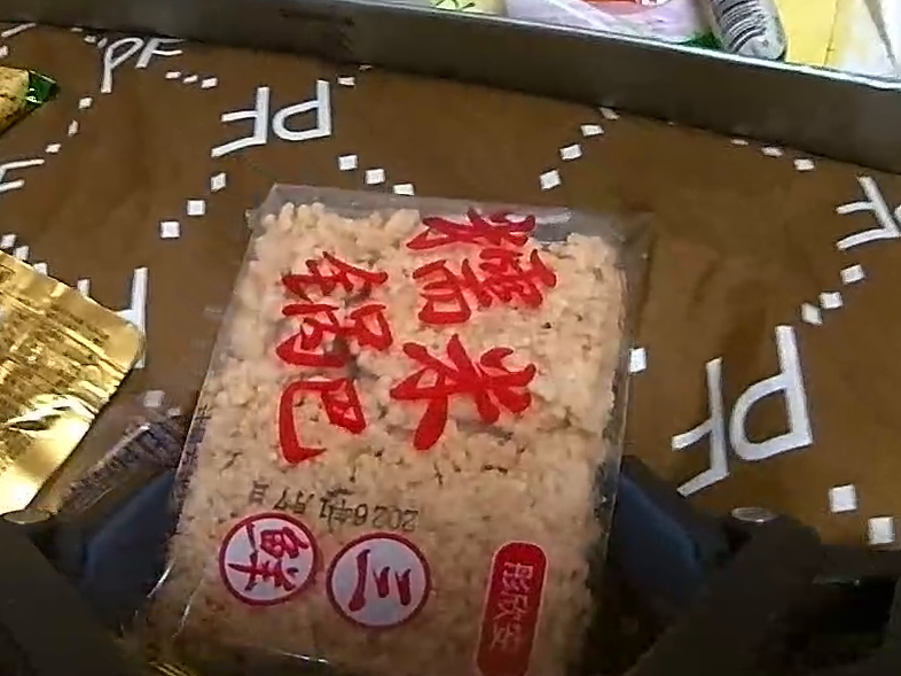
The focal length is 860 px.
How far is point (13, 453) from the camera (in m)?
0.178
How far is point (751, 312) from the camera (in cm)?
15.5
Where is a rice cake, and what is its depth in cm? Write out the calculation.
Pixel: (405, 456)
Endpoints: (194, 415), (613, 483)
Apparent size = √((613 - 194)² + (483 - 415)²) = 424 px
Physical size ≈ 6.6 cm
Depth = focal length × physical size / apparent size = 860 × 6.6 / 424 = 13.4 cm
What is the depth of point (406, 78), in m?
0.228
